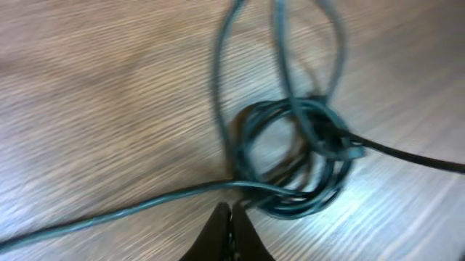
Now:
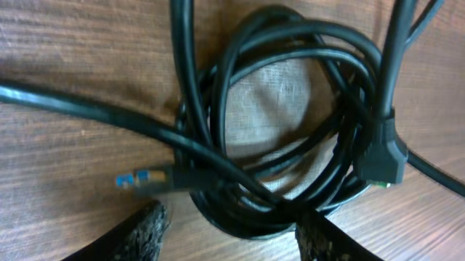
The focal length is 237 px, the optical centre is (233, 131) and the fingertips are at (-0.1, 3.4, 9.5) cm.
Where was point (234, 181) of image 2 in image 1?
[273, 193]
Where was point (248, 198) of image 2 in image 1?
[287, 198]
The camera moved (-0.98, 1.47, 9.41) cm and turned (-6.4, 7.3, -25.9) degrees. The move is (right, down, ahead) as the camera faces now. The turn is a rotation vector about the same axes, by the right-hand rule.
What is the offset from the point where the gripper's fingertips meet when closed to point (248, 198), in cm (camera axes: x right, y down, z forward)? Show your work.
Same point in image 1: (287, 198)
Lens distortion: small
Corrected for the turn = (287, 198) rotated by (6.4, -7.3, 25.9) degrees = (229, 180)
Parallax in x = 229 - 248 = -19 px
Pixels from centre = 229 - 233 = -4 px
Depth = (focal length × move right - pixels from centre × move ahead) / parallax = (237 × (-0.98) - (-4) × 9.41) / (-19) = (-232.26 - (-37.64)) / (-19) = -194.62 / (-19) = 10.2 cm
Right of the camera = (x - centre x) × depth / focal length = (248 - 233) × 10.2 / 237 = 0.6 cm
Down from the camera = (y - centre y) × depth / focal length = (198 - 131) × 10.2 / 237 = 2.9 cm
From the fingertips = (right, down, depth) - fingertips = (0.6, 2.9, 10.2) - (-0.1, 3.4, 9.5) = (0.7, -0.5, 0.7) cm
Would closing now pinch that exact spot? maybe
